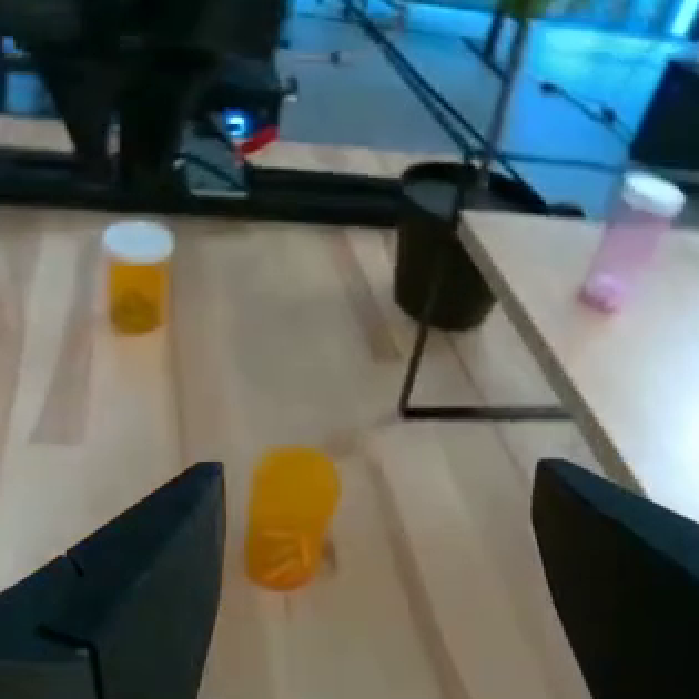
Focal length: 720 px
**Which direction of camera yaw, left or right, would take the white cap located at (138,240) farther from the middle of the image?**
right

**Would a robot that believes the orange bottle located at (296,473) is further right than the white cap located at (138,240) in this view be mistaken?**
no

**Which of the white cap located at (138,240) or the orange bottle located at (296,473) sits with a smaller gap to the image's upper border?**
the white cap

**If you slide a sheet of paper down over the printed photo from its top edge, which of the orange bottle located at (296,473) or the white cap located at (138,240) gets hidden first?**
the white cap

